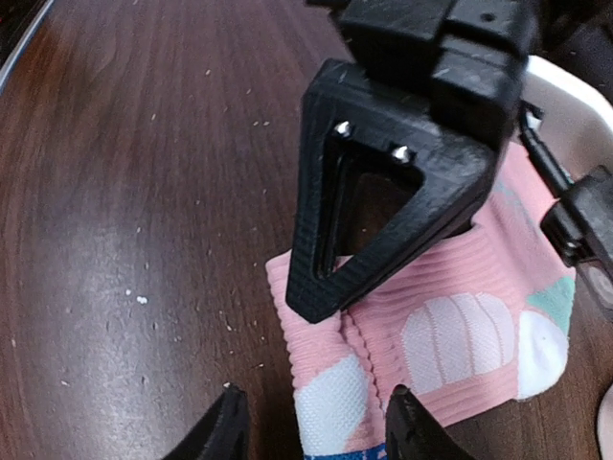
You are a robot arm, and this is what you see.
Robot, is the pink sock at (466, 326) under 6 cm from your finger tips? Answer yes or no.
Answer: No
